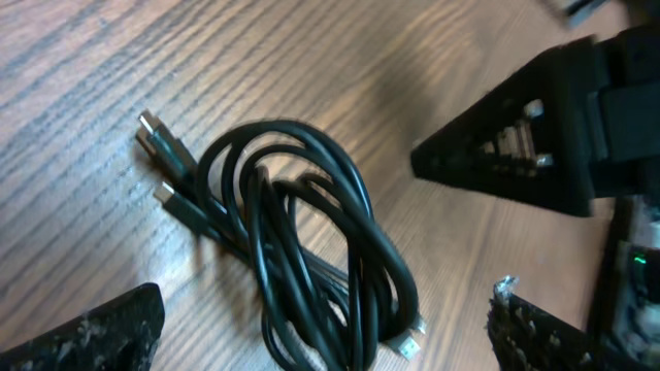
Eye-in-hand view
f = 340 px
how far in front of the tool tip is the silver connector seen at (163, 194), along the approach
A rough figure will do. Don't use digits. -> Three inches.
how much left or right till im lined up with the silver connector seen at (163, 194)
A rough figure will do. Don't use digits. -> Left: three inches.
